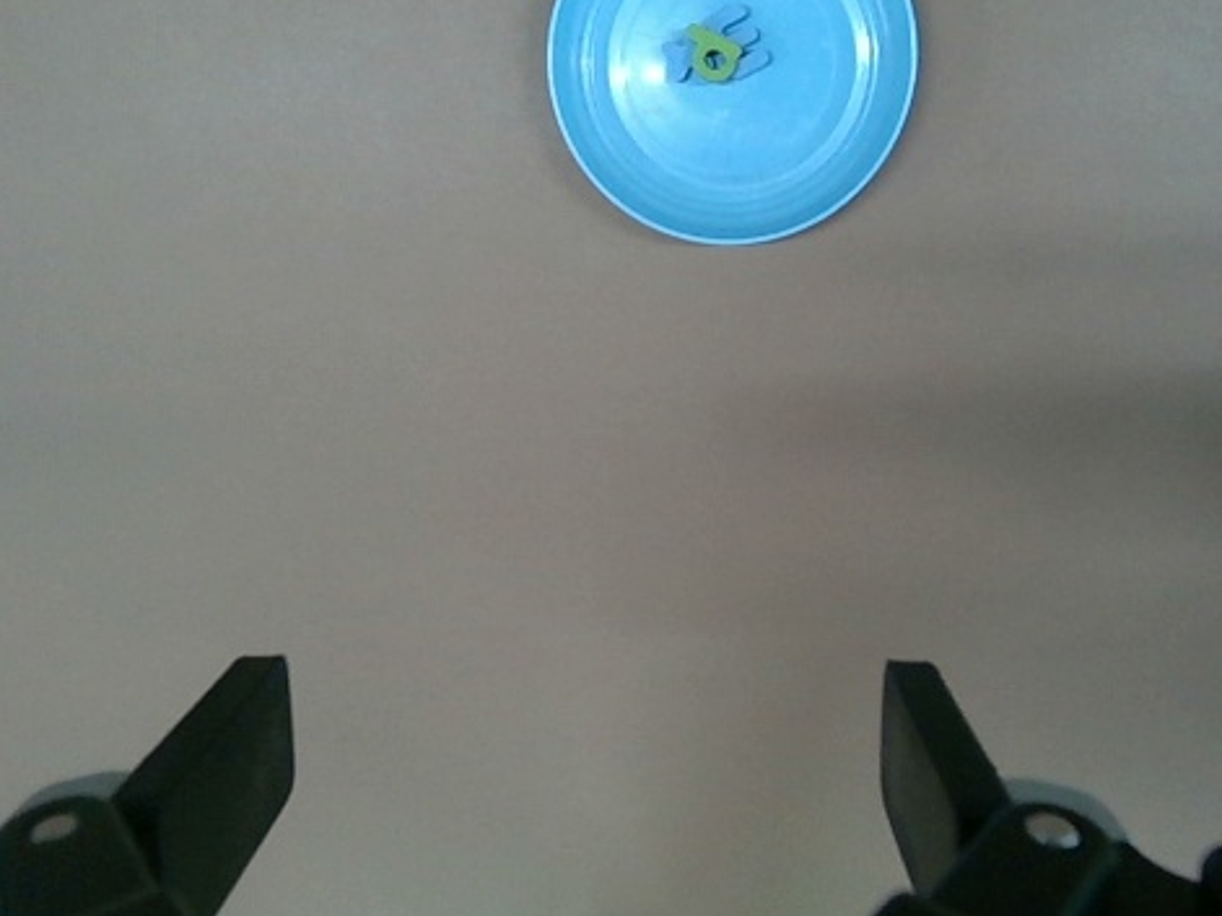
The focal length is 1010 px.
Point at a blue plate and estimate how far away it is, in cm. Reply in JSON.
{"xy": [735, 22], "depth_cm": 55.5}
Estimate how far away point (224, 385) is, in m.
0.616
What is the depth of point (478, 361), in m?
0.604
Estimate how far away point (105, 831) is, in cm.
10.4
